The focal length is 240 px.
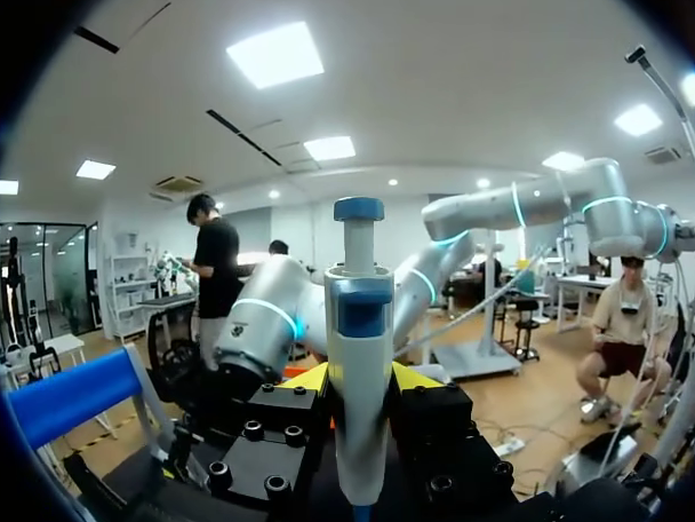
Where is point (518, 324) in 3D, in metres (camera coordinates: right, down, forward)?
(1.795, 0.649, 2.031)

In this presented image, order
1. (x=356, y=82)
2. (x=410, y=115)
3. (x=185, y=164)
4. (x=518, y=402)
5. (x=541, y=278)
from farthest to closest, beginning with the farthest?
(x=541, y=278) > (x=185, y=164) > (x=410, y=115) > (x=356, y=82) > (x=518, y=402)

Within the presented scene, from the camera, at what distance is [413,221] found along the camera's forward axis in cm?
524.7

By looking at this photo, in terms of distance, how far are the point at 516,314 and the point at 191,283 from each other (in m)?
5.050

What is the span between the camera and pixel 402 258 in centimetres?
527.8

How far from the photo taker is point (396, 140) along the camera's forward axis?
9.386 ft

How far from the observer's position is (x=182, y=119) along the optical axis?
170.1cm

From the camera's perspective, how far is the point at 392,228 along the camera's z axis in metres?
5.307

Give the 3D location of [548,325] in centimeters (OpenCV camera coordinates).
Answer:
(313.3, 97.0, 273.8)

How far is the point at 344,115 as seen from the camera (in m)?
2.249

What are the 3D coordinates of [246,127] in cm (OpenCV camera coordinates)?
(-112.8, -148.4, 223.2)

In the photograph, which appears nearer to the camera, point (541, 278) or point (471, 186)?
point (541, 278)

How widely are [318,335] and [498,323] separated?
3892 mm

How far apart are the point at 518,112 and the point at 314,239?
15.496 ft

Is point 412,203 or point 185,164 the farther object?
point 412,203

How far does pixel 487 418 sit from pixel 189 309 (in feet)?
6.950

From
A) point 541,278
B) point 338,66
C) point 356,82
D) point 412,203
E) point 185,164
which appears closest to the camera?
point 338,66

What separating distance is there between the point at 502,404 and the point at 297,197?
506.0cm

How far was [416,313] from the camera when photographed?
412 mm

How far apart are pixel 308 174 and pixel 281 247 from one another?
71.26 inches

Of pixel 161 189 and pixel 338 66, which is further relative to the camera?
pixel 161 189

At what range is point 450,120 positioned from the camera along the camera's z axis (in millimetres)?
2241

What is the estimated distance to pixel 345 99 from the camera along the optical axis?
1946mm
